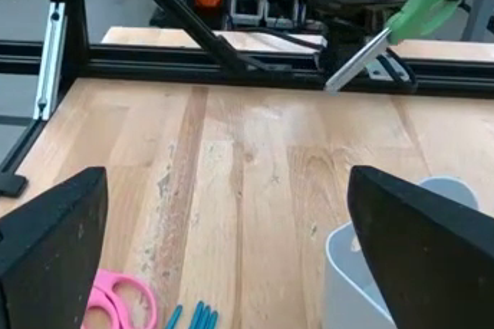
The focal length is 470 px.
Where do I need to move, side to side and up and down, to be pointing at the blue brush at (174, 318)?
A: 17 mm to the left / 203 mm down
B: 17 mm to the left / 203 mm up
A
In image terms, is the scissors at (427, 10) left of the end effector?
A: Yes
B: No
B
How far does the TCP still need to travel forward to reach the level of the scissors at (427, 10)?
A: 630 mm
B: 80 mm
C: 316 mm
D: 159 mm
D
Along the gripper's axis, how far is the blue brush at (174, 318) ahead of the jaws?
A: 275 mm
B: 161 mm
B
